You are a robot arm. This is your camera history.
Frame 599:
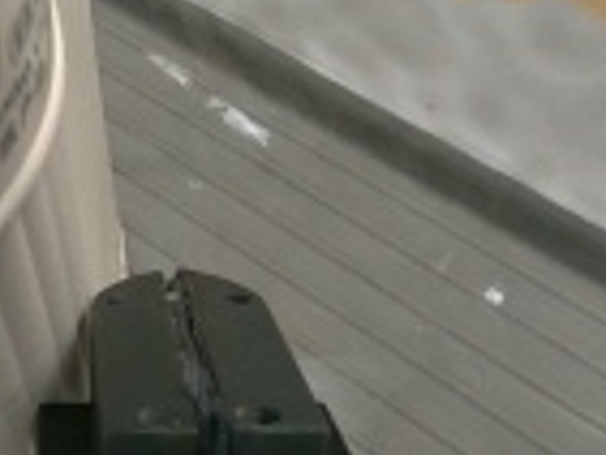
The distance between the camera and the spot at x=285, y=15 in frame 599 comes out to 22 centimeters.
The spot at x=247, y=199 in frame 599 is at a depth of 20 centimeters.
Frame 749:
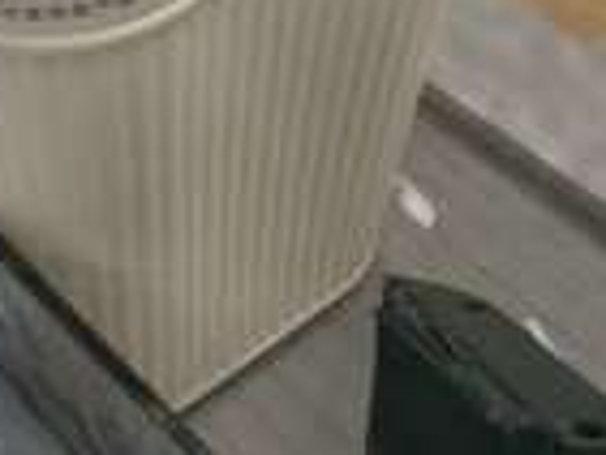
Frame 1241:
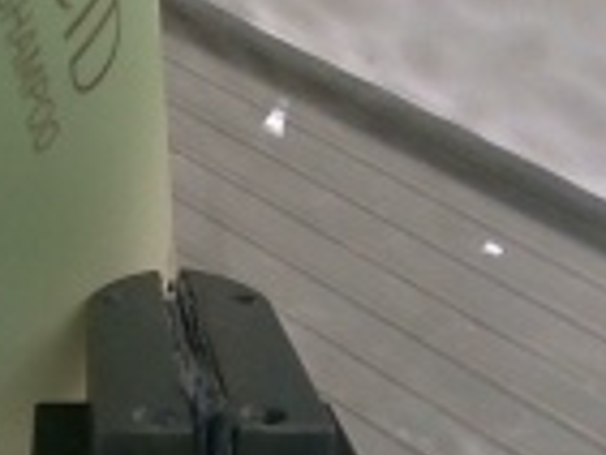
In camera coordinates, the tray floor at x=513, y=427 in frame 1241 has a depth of 18 centimeters.
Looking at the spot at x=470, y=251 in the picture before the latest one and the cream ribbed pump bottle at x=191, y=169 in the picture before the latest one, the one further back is the spot at x=470, y=251 in the picture before the latest one.
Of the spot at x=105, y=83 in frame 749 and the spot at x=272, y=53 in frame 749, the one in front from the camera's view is the spot at x=105, y=83 in frame 749.
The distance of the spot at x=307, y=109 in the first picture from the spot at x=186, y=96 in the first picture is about 3 centimeters.
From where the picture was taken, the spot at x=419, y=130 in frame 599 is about 22 centimeters away.
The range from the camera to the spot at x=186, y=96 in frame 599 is 22 centimeters.
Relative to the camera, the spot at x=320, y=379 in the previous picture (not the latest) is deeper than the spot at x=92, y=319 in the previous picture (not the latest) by 6 centimeters.
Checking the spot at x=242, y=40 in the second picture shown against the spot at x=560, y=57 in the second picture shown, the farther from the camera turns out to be the spot at x=560, y=57 in the second picture shown.
